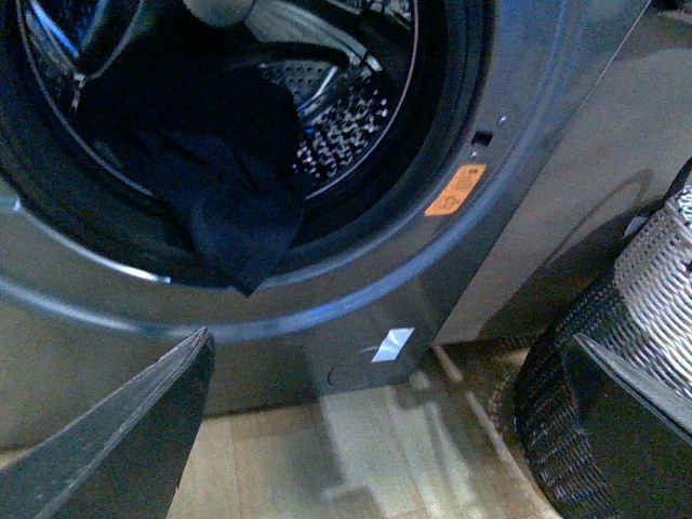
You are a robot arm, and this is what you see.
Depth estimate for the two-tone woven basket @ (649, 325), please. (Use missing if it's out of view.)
510 millimeters
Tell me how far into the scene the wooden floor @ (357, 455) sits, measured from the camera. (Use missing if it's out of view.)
663 millimeters
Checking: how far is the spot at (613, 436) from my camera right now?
84 millimeters
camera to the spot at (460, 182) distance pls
427 millimeters
